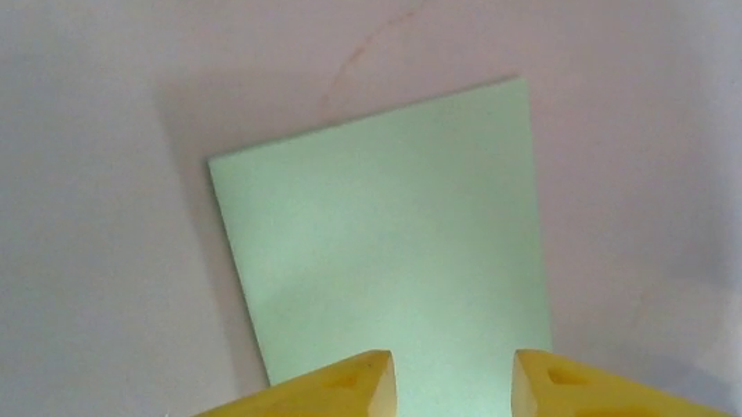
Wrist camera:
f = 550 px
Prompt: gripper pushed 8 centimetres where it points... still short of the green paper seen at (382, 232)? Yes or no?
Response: no

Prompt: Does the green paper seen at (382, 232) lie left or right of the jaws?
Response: Left, judging by the image.

